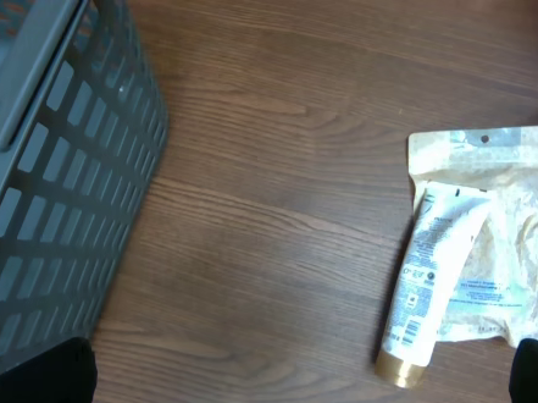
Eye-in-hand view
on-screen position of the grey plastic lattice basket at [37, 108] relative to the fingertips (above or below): above
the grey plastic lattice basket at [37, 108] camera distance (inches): 7.5
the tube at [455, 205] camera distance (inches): 16.4
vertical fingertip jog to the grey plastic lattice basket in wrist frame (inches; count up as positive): +1.5
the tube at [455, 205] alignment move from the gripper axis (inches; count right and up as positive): (+6.5, -3.8)
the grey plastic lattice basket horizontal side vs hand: left
